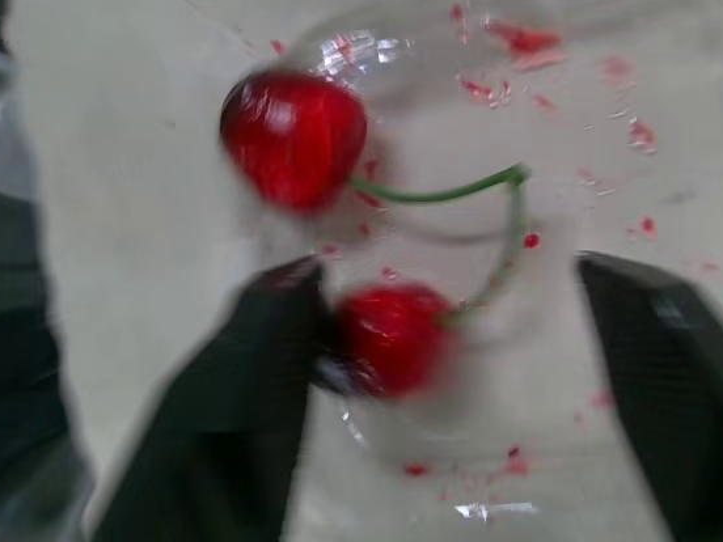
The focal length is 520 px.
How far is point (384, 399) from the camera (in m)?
0.110
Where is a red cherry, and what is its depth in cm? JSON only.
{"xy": [294, 130], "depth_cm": 10.3}
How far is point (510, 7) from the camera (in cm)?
11.3
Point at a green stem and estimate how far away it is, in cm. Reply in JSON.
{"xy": [512, 176], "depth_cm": 11.1}
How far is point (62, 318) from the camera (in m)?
0.128
